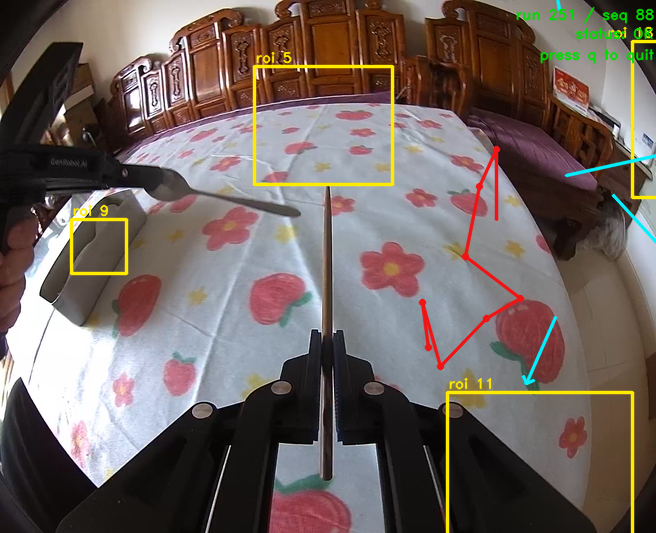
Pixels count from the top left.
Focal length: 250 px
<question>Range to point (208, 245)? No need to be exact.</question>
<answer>The distance from the camera to point (208, 245) comes out to 25 centimeters.</answer>
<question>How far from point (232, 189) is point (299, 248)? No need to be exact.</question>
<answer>Point (299, 248) and point (232, 189) sit about 16 centimeters from each other.</answer>
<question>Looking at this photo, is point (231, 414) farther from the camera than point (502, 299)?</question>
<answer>No</answer>
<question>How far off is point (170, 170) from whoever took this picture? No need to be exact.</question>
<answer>The distance from the camera to point (170, 170) comes out to 17 centimeters.</answer>
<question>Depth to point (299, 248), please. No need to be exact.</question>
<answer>Point (299, 248) sits 23 centimeters from the camera.</answer>
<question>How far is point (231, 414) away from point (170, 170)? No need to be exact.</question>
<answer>The distance from point (231, 414) to point (170, 170) is 19 centimeters.</answer>
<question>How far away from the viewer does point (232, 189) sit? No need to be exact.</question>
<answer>The distance between the lens and point (232, 189) is 31 centimeters.</answer>
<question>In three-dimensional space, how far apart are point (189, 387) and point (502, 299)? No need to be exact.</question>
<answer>In the real scene, point (189, 387) and point (502, 299) are separated by 26 centimeters, point to point.</answer>
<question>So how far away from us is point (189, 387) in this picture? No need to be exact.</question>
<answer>Point (189, 387) lies at roughly 16 centimeters from the camera.</answer>
